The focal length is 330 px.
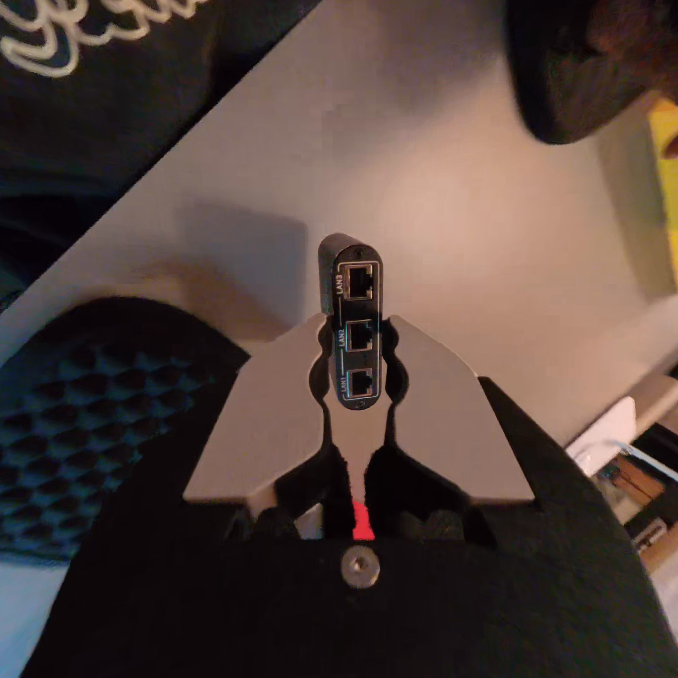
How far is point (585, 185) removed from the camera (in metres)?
0.247

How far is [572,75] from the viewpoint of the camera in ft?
0.593

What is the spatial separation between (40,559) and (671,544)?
64.5 cm

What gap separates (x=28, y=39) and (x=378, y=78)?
0.138 meters

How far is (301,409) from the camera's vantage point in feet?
0.274

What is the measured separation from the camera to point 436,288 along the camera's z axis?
0.796ft

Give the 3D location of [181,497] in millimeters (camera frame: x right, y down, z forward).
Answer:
(-30, 30, 65)

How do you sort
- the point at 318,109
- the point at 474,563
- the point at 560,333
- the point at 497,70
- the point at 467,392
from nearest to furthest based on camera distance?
1. the point at 474,563
2. the point at 467,392
3. the point at 318,109
4. the point at 497,70
5. the point at 560,333

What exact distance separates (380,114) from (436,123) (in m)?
0.036

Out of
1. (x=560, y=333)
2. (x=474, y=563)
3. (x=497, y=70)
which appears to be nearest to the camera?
(x=474, y=563)

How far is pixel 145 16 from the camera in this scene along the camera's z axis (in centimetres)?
12.2

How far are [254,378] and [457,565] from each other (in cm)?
6.6

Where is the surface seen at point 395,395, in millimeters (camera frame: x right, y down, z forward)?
(18, 18, 103)

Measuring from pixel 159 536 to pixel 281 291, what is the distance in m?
0.156

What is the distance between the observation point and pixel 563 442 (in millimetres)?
458

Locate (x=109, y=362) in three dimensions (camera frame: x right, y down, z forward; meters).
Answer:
(-0.110, 0.012, 0.167)

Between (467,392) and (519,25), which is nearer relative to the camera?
(467,392)

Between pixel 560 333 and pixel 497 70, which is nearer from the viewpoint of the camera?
pixel 497 70

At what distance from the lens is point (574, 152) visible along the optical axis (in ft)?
0.752

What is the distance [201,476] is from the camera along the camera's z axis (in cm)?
6.9

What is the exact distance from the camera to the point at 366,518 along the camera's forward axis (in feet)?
1.036

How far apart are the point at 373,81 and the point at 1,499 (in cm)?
28.4
